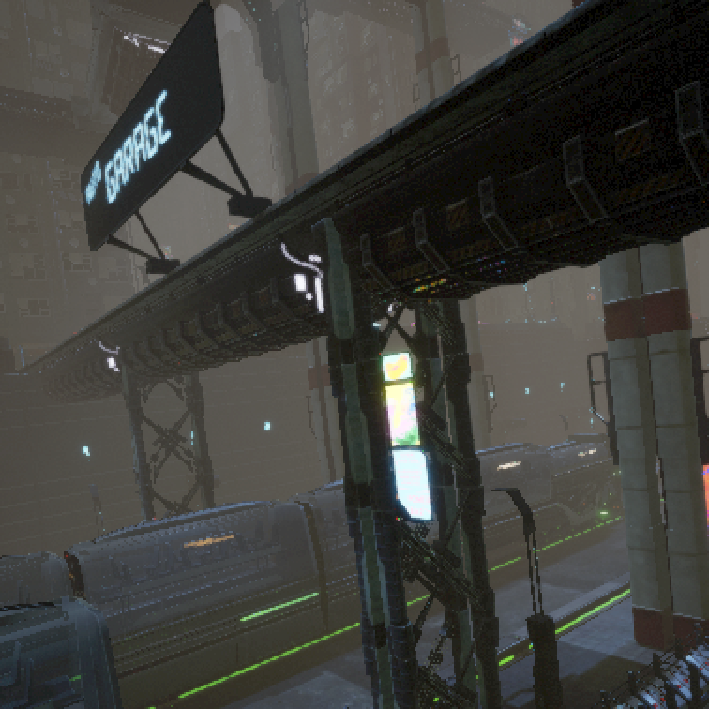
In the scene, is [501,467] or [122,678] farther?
[501,467]

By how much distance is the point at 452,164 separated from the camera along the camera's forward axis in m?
9.28

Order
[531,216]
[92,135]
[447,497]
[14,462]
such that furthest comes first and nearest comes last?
[92,135], [14,462], [447,497], [531,216]

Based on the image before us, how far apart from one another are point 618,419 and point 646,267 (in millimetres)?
4305

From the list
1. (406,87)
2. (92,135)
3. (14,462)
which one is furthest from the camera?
(406,87)

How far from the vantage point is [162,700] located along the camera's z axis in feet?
59.7

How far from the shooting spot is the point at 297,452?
139 feet

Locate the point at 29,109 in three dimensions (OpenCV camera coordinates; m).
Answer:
(-18.42, -13.54, 35.17)

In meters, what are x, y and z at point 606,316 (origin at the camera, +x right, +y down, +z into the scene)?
(7.30, -1.00, 18.08)

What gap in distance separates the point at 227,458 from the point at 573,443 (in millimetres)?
21279

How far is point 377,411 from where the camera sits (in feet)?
38.7

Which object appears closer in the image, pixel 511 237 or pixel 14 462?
pixel 511 237

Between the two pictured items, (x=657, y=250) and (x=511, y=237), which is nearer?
(x=511, y=237)

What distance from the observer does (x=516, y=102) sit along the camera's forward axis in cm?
892

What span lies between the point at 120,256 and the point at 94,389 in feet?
77.8

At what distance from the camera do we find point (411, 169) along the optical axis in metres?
10.0

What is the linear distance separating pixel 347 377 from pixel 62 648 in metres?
13.3

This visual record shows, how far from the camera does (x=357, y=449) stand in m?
12.3

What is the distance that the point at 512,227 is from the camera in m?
9.06

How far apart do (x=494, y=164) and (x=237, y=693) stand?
60.0 feet

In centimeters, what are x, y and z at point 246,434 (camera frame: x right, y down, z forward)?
(-737, 556, 4006)

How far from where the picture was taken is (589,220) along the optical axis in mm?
8259

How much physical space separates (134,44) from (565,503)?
3307 centimetres
